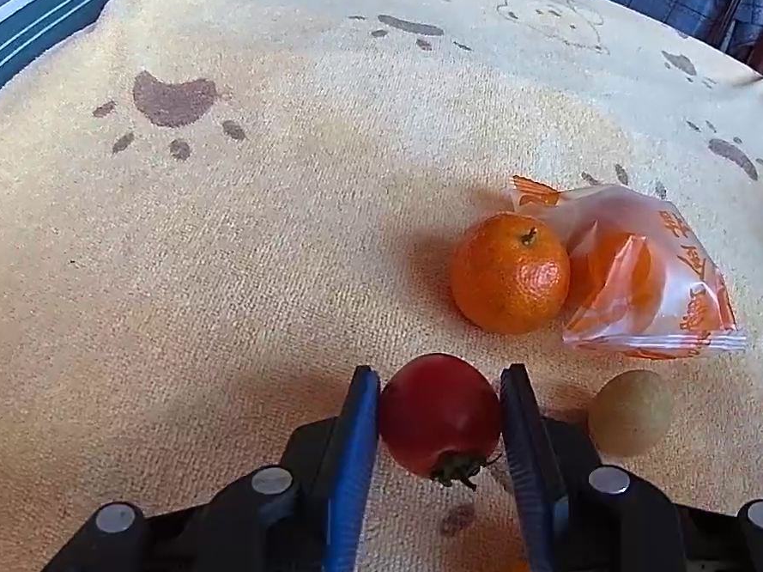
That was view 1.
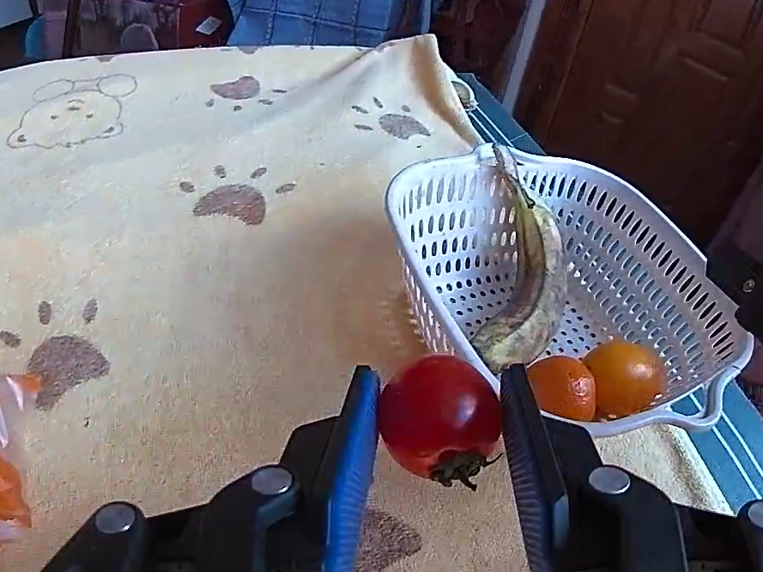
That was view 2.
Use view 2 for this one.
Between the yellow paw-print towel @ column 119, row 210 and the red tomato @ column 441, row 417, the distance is 0.264 metres.
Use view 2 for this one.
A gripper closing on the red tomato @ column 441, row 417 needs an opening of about 0.030 metres.
